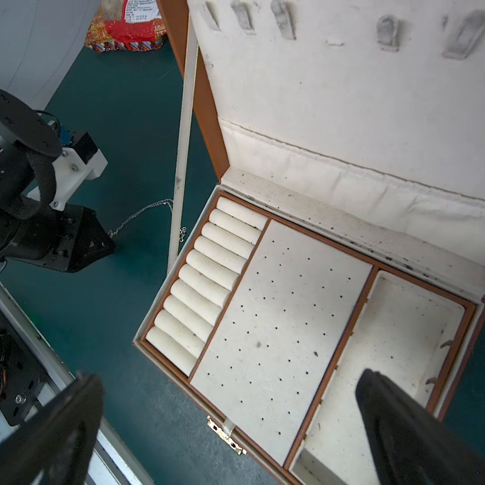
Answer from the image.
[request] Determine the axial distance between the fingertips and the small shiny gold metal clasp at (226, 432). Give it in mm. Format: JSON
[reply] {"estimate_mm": 59}
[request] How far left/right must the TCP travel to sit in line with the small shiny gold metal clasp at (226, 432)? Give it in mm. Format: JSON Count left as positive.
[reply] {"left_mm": 2}
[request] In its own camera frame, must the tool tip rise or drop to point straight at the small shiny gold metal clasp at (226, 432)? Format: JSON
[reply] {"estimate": "down"}
